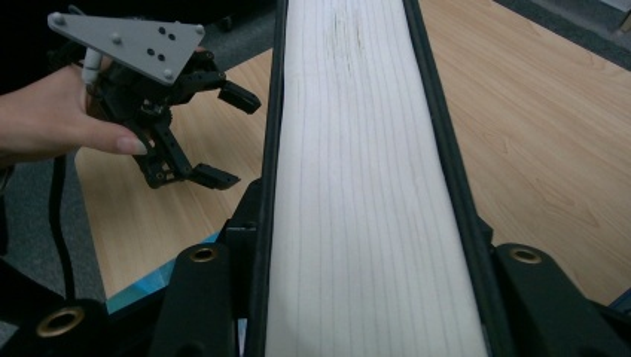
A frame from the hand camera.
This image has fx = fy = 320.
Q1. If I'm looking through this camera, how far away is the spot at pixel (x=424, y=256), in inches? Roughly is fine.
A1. around 3 in

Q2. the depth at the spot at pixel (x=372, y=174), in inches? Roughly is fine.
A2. around 3 in

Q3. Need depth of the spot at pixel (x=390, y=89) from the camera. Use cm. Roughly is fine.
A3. around 9 cm

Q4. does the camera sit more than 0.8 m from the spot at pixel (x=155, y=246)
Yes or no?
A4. no

